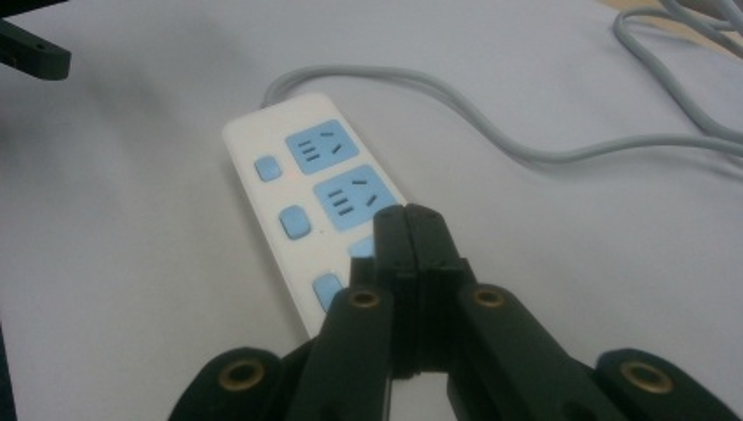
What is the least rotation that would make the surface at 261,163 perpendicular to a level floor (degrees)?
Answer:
Approximately 86°
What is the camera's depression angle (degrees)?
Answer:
Approximately 55°
